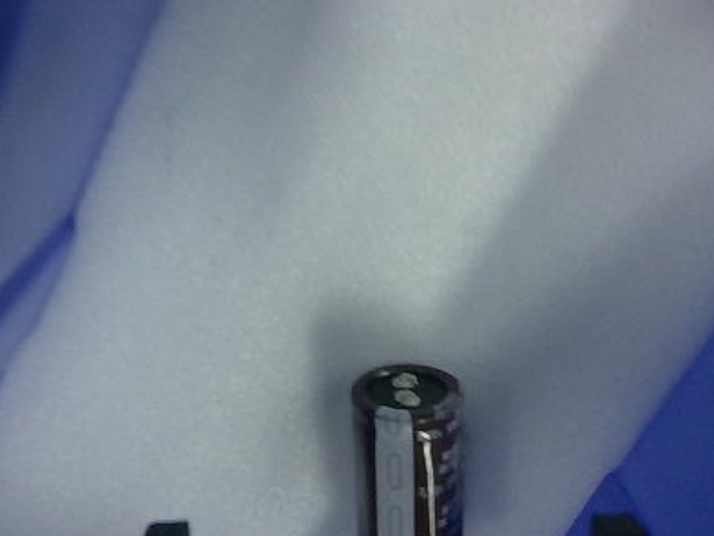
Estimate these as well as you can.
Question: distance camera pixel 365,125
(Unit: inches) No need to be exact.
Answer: About 9 inches

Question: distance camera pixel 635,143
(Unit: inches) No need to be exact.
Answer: About 9 inches

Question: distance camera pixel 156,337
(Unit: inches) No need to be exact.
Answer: About 10 inches

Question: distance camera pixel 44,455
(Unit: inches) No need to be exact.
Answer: About 10 inches

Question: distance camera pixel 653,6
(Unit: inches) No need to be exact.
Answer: About 9 inches

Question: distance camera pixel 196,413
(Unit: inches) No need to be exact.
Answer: About 10 inches

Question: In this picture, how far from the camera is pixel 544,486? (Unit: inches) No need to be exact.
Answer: About 11 inches

